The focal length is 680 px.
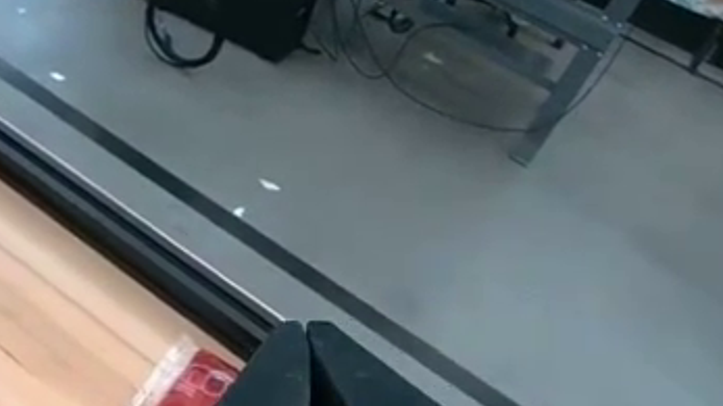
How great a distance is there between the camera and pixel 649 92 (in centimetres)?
395.3

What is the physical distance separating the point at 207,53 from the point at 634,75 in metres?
2.740

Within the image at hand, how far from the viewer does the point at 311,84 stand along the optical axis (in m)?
2.469

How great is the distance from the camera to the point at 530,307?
1.996 metres

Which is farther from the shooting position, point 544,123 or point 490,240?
point 544,123

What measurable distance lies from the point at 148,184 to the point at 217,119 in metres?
0.417

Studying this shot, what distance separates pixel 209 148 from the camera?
191.8 centimetres

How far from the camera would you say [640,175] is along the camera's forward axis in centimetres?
305.3

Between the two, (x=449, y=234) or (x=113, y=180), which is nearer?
(x=113, y=180)

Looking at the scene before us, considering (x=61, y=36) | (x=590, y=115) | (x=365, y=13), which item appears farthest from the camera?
(x=590, y=115)

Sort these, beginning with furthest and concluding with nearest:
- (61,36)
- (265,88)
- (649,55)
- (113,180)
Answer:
(649,55) > (265,88) > (61,36) > (113,180)

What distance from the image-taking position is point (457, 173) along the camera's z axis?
2.419m

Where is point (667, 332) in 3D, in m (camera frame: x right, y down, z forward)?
(0.907, 0.394, 2.198)

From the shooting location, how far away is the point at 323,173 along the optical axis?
207.3 cm

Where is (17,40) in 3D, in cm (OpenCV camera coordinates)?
(-105.8, -50.5, 195.3)

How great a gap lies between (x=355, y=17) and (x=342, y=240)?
4.890 feet

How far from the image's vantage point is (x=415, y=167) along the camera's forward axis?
2337 millimetres

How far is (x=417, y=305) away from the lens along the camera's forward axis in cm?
179.4

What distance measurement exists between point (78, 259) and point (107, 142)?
60.47 inches

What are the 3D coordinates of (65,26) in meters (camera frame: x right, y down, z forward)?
(-0.975, -0.588, 2.118)

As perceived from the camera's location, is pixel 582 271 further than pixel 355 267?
Yes

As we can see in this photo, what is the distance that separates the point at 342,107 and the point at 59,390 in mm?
2213

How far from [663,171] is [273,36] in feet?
6.104
